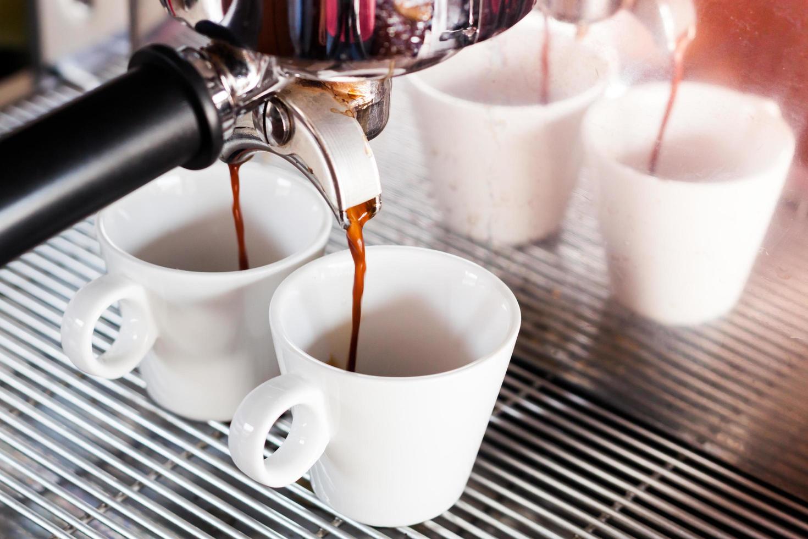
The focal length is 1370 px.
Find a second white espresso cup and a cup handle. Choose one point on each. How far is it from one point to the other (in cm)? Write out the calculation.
Second white espresso cup: at (392, 382), depth ≈ 33.4 cm
Cup handle: at (264, 419), depth ≈ 33.5 cm
Gap across the image ≈ 3.3 cm
Depth gap = 33.5 - 33.4 = 0.1 cm
Distance = √(gap across the image² + depth gap²) = √(3.3² + 0.1²) = 3.3 cm
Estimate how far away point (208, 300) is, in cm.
37.7
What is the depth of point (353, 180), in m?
0.313
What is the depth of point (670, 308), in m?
0.382
